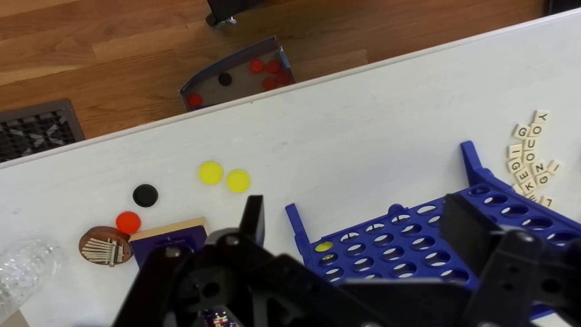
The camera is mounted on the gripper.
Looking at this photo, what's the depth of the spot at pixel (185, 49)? ~101.1 cm
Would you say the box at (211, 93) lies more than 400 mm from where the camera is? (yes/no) Yes
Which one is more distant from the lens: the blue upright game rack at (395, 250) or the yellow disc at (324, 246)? The yellow disc
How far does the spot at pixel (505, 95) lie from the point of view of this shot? ~45.4 cm
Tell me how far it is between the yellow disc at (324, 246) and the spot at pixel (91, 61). ~98.4 cm
